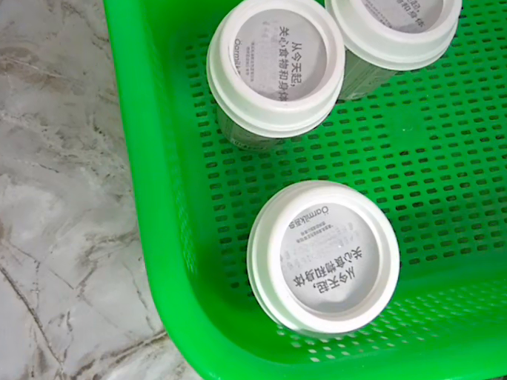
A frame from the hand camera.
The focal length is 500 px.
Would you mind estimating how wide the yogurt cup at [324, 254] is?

7.2 centimeters

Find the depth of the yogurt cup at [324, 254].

23.8 centimeters

